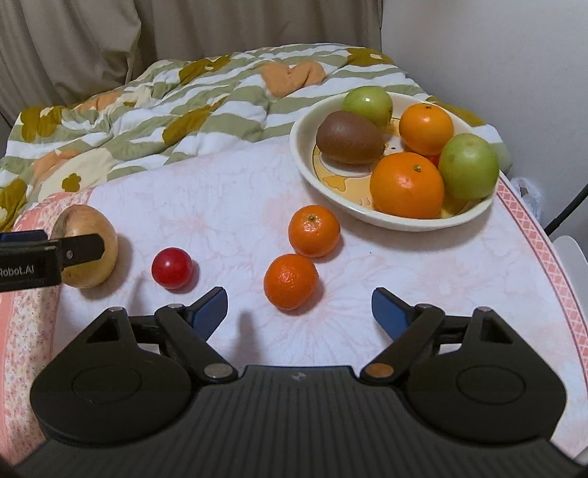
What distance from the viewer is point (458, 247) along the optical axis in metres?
0.20

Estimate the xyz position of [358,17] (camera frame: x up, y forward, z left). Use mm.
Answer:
(1041, 1036, -299)

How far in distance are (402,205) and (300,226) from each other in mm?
73

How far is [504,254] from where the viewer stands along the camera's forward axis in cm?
18.8

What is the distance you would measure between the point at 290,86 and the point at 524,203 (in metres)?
0.70

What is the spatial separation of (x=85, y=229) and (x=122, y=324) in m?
0.15

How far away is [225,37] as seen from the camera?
105.2 centimetres

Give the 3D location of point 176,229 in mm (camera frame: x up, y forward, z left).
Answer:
(-1, 228, 107)

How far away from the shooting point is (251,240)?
21.6 centimetres

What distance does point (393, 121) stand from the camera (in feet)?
0.97

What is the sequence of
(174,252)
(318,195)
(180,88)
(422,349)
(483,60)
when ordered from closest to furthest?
(422,349)
(174,252)
(318,195)
(483,60)
(180,88)

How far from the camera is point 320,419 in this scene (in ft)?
0.14

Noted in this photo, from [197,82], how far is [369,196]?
89.0cm

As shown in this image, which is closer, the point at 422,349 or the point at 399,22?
the point at 422,349

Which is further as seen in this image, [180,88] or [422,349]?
[180,88]

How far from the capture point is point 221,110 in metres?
0.60

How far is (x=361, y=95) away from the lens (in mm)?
251

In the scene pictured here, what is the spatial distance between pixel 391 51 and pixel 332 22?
0.35 metres

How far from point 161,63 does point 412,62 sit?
1.10 meters

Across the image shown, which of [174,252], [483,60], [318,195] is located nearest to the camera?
[174,252]

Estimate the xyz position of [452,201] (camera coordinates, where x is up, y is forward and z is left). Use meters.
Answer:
(0.023, 0.209, -0.133)

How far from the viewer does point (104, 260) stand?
181 mm

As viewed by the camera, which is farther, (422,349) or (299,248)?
(299,248)
